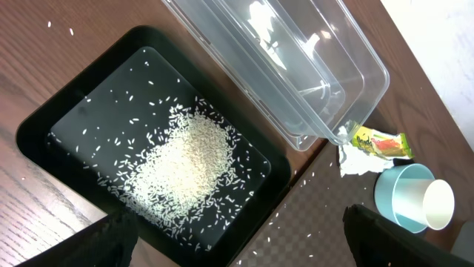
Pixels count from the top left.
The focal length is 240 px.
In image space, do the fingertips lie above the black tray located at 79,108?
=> no
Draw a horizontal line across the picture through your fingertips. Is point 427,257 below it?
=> yes
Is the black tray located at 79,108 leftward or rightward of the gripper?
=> left
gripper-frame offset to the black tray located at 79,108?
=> 18.3 cm left, then 2.3 cm down, then 18.9 cm forward
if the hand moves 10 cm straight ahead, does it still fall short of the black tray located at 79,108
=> yes
